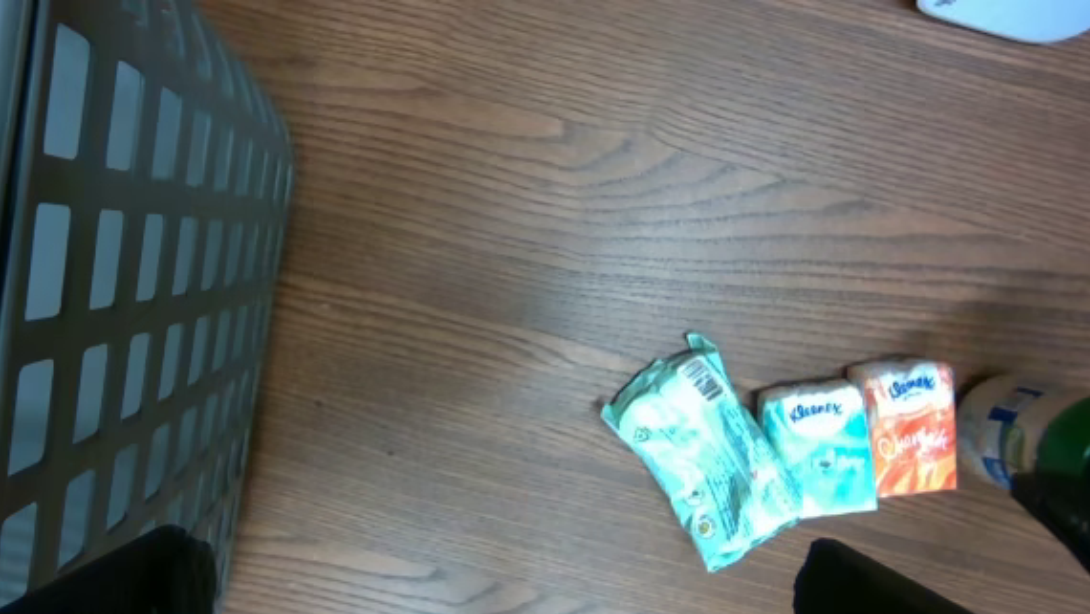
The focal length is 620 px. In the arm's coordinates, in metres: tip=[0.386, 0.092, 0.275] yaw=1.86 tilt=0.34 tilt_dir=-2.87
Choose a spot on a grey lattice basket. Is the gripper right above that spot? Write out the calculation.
Grey lattice basket: pixel (150, 178)
Where the gripper would land: (496, 347)
Offset right in the image ~ -0.097 m
Offset up in the image ~ 0.071 m
Image right, in the arm's axes = (cos(yaw), sin(yaw)) = (cos(1.86), sin(1.86)) = (-0.285, 0.958)
Image up, in the arm's axes = (-sin(yaw), cos(yaw)) = (-0.958, -0.285)
Move = offset right * image right + offset up * image up = -0.097 * (-0.285, 0.958) + 0.071 * (-0.958, -0.285) = (-0.040, -0.113) m
Goal = tip + move = (0.386, 0.092) + (-0.040, -0.113) = (0.346, -0.021) m
Distance to move = sqrt((-0.040)**2 + (-0.113)**2) = 0.120 m
Lined up (within 0.02 m)? 0.120 >= 0.02, so no
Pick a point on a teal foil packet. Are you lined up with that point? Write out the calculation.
Teal foil packet: pixel (677, 417)
Where the gripper would land: (496, 347)
Offset right in the image ~ 0.105 m
Offset up in the image ~ -0.037 m
Image right, in the arm's axes = (cos(yaw), sin(yaw)) = (cos(1.86), sin(1.86)) = (-0.285, 0.958)
Image up, in the arm's axes = (-sin(yaw), cos(yaw)) = (-0.958, -0.285)
Move = offset right * image right + offset up * image up = 0.105 * (-0.285, 0.958) + (-0.037) * (-0.958, -0.285) = (0.006, 0.111) m
Goal = tip + move = (0.386, 0.092) + (0.006, 0.111) = (0.392, 0.203) m
Distance to move = sqrt(0.006**2 + 0.111**2) = 0.111 m
Lined up (within 0.02 m)? 0.111 >= 0.02, so no
